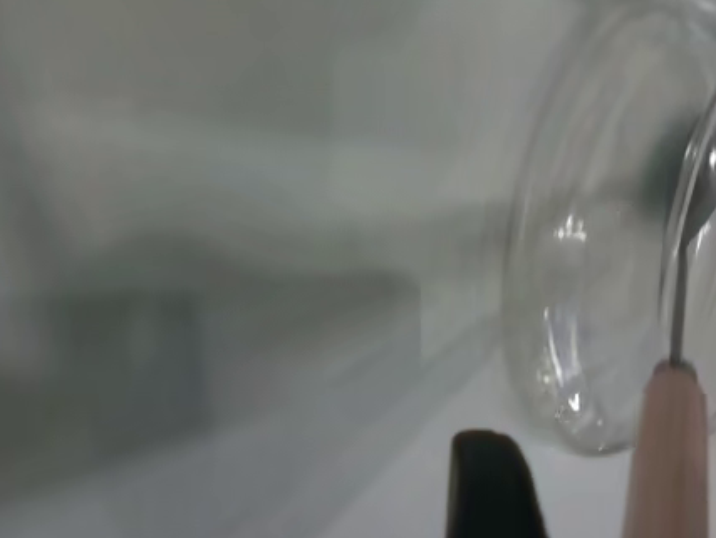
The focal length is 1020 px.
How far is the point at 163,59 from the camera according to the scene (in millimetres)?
104

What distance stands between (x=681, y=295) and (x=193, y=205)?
159 mm

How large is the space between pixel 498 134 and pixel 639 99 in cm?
5.0

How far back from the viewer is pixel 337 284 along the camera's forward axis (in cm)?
13.6

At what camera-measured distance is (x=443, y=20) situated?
0.143 m

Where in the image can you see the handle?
(664, 513)

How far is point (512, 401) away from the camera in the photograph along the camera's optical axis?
0.184 metres

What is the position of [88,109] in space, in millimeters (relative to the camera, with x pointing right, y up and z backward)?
(-26, 15, -98)

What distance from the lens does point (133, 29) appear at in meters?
0.101

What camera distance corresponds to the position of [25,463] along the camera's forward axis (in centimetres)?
10.1

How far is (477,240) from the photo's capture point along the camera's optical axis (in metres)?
0.163

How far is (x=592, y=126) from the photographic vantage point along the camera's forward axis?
18.5 centimetres

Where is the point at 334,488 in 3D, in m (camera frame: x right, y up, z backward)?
(-0.003, -0.031, -0.145)

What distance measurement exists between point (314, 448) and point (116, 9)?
0.218ft

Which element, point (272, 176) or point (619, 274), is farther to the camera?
point (619, 274)

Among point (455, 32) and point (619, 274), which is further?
point (619, 274)

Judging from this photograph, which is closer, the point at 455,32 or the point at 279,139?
the point at 279,139
